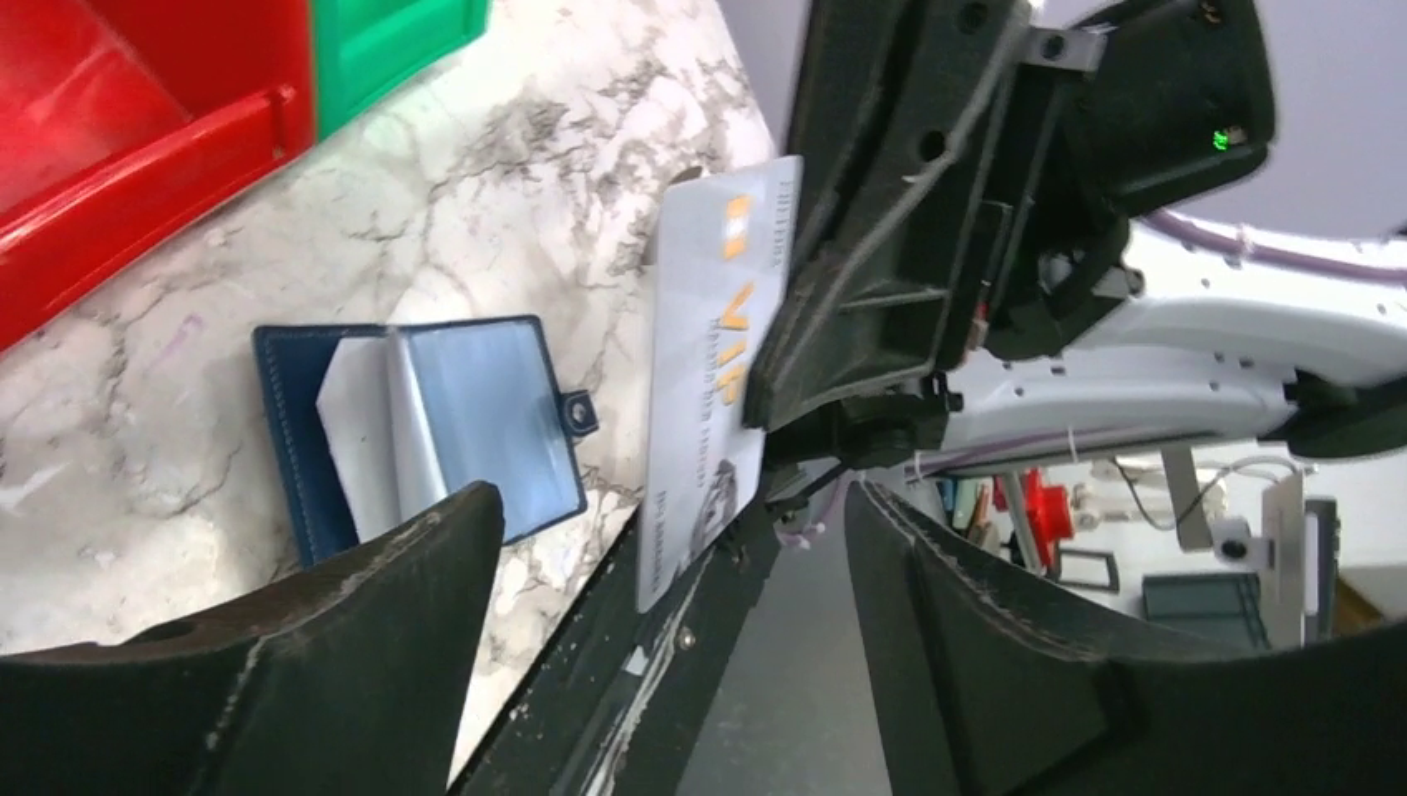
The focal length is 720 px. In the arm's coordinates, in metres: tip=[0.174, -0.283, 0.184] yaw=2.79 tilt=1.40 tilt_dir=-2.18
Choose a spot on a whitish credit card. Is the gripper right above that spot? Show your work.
Whitish credit card: pixel (714, 382)
Spot straight below the gripper: (675, 497)
Gap right in the image: about -0.006 m, ignoring height (the point only appears right of the landing spot because of the viewpoint)
Gap up in the image: about 0.020 m
Image right, in the arm's axes = (cos(yaw), sin(yaw)) = (cos(2.79), sin(2.79)) = (-0.939, 0.344)
Image up, in the arm's axes = (-sin(yaw), cos(yaw)) = (-0.344, -0.939)
Move = gap right * image right + gap up * image up = -0.006 * (-0.939, 0.344) + 0.020 * (-0.344, -0.939) = (-0.001, -0.021) m
Goal = tip + move = (0.174, -0.283) + (-0.001, -0.021) = (0.173, -0.304) m
Distance to move = sqrt((-0.001)^2 + (-0.021)^2) = 0.021 m
Lined up (within 0.02 m)? 0.021 >= 0.02, so no
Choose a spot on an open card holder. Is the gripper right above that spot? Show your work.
Open card holder: pixel (500, 423)
Spot straight below the gripper: (675, 497)
Gap right in the image: about 0.083 m, ignoring height (the point only appears left of the landing spot because of the viewpoint)
Gap up in the image: about 0.078 m
Image right, in the arm's axes = (cos(yaw), sin(yaw)) = (cos(2.79), sin(2.79)) = (-0.939, 0.344)
Image up, in the arm's axes = (-sin(yaw), cos(yaw)) = (-0.344, -0.939)
Move = gap right * image right + gap up * image up = 0.083 * (-0.939, 0.344) + 0.078 * (-0.344, -0.939) = (-0.105, -0.045) m
Goal = tip + move = (0.174, -0.283) + (-0.105, -0.045) = (0.069, -0.328) m
Distance to move = sqrt((-0.105)^2 + (-0.045)^2) = 0.114 m
Lined up (within 0.02 m)? 0.114 >= 0.02, so no
